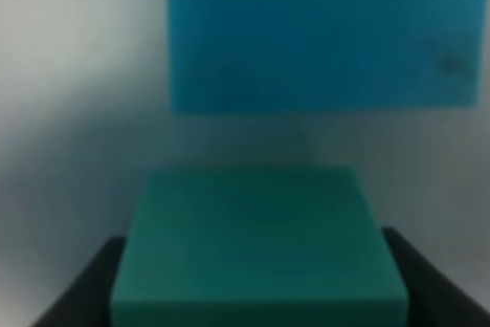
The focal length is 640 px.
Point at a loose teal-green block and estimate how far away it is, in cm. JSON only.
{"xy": [259, 255], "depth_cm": 9.3}
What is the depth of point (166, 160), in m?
0.12
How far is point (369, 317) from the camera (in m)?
0.09
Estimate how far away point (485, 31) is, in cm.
11.7
